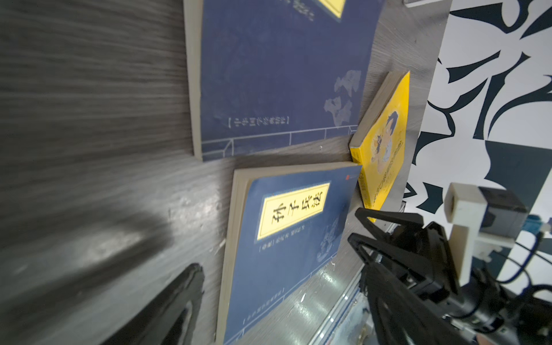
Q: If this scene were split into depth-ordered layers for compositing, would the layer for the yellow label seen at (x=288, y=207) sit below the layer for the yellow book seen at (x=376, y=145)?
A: No.
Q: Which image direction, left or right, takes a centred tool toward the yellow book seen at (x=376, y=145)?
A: Right.
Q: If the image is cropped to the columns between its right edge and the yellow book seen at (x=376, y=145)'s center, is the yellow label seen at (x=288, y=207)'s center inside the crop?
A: No.
